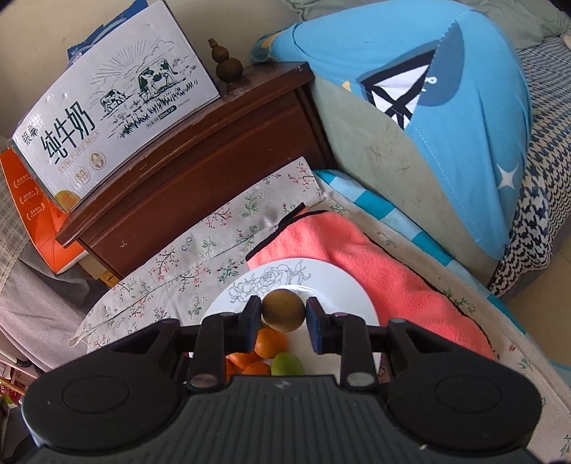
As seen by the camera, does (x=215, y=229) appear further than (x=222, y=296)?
Yes

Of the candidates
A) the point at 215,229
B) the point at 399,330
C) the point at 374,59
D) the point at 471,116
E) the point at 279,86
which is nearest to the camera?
the point at 399,330

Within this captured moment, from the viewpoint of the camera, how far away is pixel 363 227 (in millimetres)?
320

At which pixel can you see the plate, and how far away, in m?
(343,282), 0.239 m

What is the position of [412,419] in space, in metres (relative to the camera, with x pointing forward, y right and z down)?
(0.040, 0.027, 0.037)

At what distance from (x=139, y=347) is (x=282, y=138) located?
14.66 inches

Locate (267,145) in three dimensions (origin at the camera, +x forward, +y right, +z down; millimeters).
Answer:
(388, -21, -144)

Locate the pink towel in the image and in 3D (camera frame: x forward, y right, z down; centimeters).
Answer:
(375, 261), at (23.8, 8.7, 2.0)

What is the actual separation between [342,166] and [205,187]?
0.230m

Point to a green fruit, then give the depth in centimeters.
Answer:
(286, 364), 19.8 centimeters

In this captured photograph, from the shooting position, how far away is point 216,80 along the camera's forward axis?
0.484 m

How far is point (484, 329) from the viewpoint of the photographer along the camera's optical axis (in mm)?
169

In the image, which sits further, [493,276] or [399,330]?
[493,276]

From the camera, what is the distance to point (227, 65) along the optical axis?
450mm

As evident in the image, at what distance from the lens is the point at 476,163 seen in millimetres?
148

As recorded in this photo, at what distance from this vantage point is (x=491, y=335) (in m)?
0.163

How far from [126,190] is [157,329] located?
331 millimetres

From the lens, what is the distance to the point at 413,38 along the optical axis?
129mm

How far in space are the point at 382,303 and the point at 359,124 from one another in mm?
209

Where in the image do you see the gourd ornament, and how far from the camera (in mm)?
[228, 62], 449 mm

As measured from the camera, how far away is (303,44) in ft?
0.929
